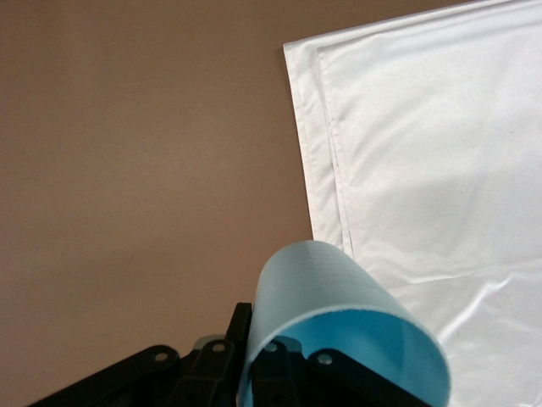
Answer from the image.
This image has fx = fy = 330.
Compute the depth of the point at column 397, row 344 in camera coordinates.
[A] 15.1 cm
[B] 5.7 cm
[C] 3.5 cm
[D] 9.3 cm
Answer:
A
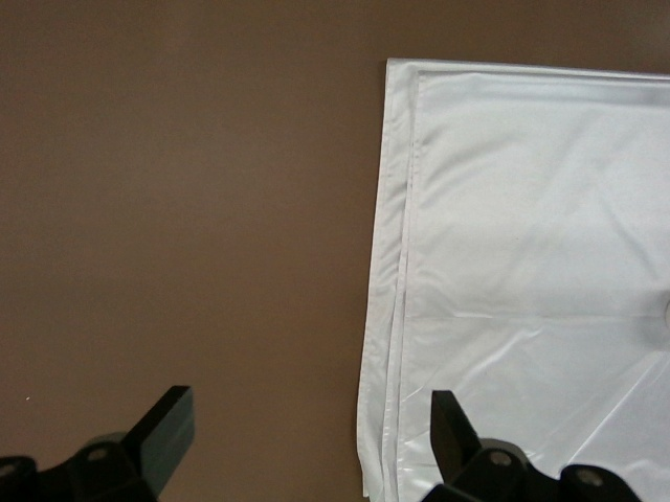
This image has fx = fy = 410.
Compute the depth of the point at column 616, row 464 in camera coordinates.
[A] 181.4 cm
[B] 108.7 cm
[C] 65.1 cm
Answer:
C
